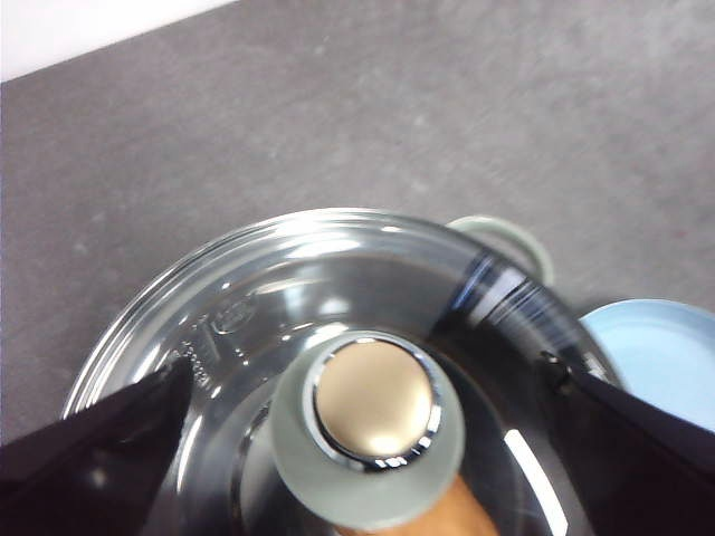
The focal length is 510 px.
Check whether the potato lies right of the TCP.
Yes.

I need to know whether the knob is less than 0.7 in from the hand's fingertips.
No.

